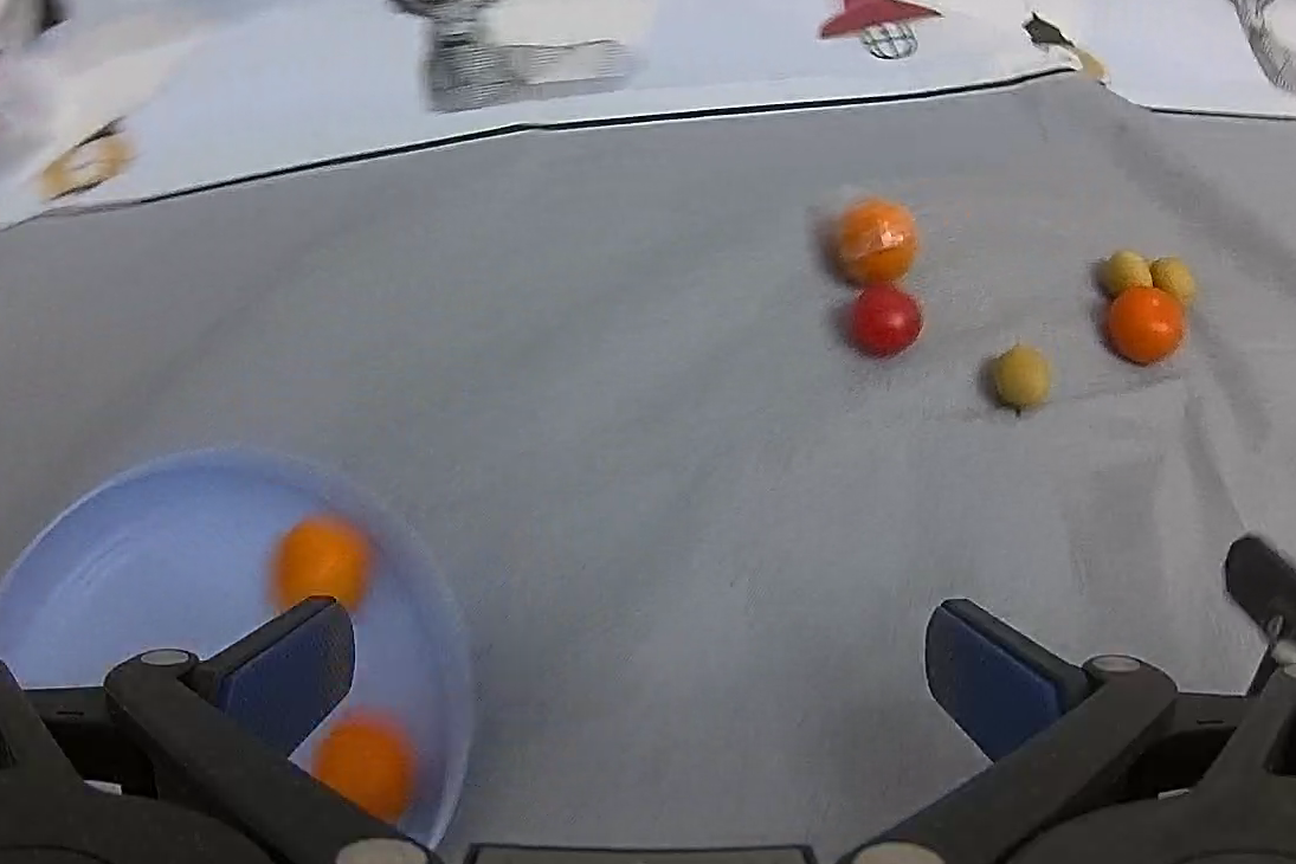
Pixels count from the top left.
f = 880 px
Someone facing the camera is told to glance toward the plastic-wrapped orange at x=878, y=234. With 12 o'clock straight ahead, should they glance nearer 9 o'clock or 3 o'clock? 9 o'clock
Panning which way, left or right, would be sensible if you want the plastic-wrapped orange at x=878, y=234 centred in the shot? right
